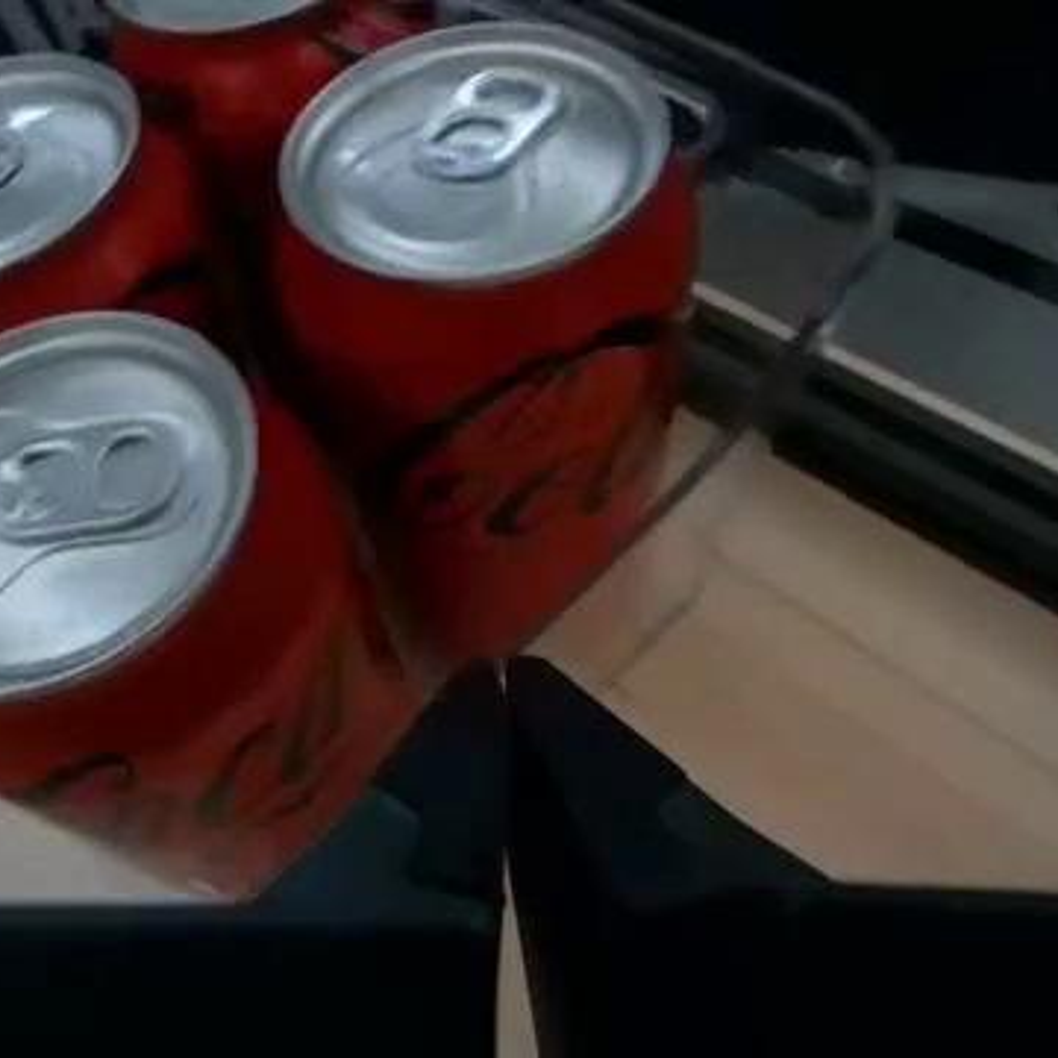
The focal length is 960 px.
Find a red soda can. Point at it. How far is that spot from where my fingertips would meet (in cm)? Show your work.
Where the fingertips would meet: at (480, 700), depth ≈ 10.9 cm
Red soda can: at (483, 174), depth ≈ 13.4 cm
Ahead = object depth - fingertip depth = 13.4 - 10.9 = 2.5 cm
Right of the fingertips ≈ 0.3 cm
Down from the fingertips ≈ -7.0 cm
Straight-line distance = √(ahead² + right² + down²) = √(2.5² + 0.3² + (-7.0)²) = 7.4 cm
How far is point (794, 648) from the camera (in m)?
0.221
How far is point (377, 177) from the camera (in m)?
0.138
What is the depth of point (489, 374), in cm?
13.5
